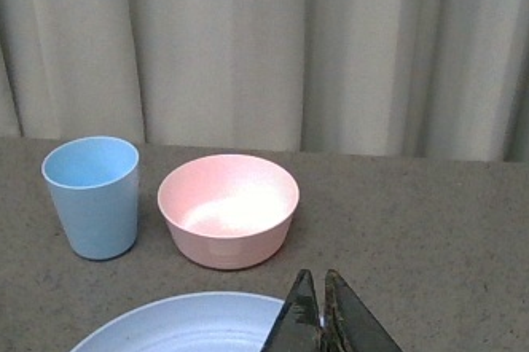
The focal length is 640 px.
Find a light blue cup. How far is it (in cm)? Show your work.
Position in the image: (109, 226)
Edges: (90, 137), (90, 258)
Apparent size = 258 - 137 = 121 px
Actual size: about 10.6 cm
Depth = focal length * actual size / apparent size = 640 * 10.6 / 121 = 56.1 cm
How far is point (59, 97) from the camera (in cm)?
68.5
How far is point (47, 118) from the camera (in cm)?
72.3
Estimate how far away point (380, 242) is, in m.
0.56
